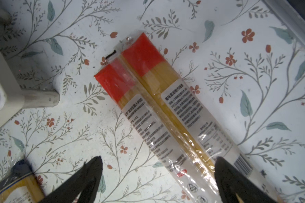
Query: side-to-side offset of the red-ended bag near (160, 96) from fingertips
Measure in centimeters.
Result: Compared with the fingertips, the red-ended bag near (160, 96) sits off to the side by 0.4 cm right.
Query: Please estimate how far the red-ended bag near (160, 96) lies ahead of the gripper tips along its pointing axis. Measure in centimeters.
Result: The approach-axis offset between the TCP and the red-ended bag near (160, 96) is 5.7 cm.
